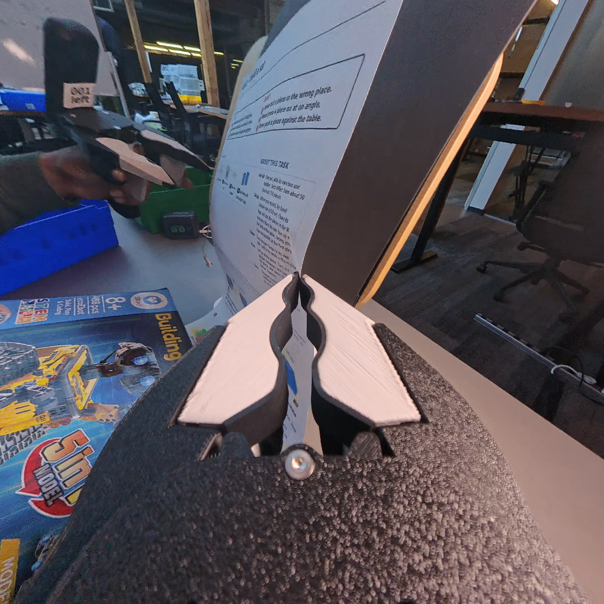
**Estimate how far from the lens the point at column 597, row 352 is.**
Approximately 1418 millimeters.

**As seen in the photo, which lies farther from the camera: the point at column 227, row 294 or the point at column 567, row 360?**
The point at column 567, row 360.

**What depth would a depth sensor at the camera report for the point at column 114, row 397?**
Approximately 231 millimeters.

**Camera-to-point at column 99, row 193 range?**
Approximately 345 millimeters.

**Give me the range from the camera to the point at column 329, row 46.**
Approximately 163 millimeters.

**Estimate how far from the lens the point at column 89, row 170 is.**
Approximately 322 millimeters.

